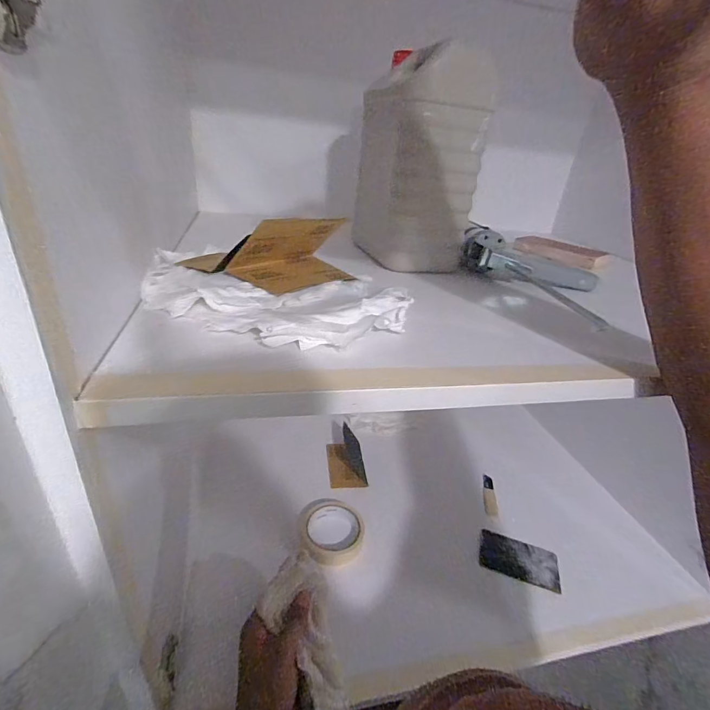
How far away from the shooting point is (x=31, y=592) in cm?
19.2

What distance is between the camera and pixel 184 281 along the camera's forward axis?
1.124ft

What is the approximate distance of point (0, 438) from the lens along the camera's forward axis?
17.7 centimetres

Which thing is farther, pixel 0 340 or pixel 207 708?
pixel 207 708

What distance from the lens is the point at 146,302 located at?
308 millimetres

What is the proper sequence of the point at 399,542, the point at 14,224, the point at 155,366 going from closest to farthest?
the point at 14,224 < the point at 155,366 < the point at 399,542

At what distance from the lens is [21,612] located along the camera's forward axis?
0.185 meters

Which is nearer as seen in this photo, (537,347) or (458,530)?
(537,347)

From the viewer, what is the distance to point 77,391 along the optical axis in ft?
0.672

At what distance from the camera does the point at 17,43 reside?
151mm

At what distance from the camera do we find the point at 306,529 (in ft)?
1.846

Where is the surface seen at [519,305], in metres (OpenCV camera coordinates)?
(0.173, -0.052, 0.413)

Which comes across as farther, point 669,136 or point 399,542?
point 399,542

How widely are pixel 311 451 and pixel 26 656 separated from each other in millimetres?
547

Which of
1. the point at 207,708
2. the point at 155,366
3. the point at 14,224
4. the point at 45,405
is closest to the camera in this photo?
the point at 14,224

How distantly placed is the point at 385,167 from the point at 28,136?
35.5cm

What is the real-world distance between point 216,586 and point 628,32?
0.598 m

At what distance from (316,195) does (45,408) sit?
2.136 ft

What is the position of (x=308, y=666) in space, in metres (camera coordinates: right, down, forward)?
(-0.046, 0.311, 0.392)

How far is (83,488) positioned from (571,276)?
0.512 metres

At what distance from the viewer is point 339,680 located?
15.47 inches

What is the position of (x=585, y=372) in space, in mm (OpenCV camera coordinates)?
(173, 13, 295)

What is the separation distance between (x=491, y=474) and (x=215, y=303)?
606mm
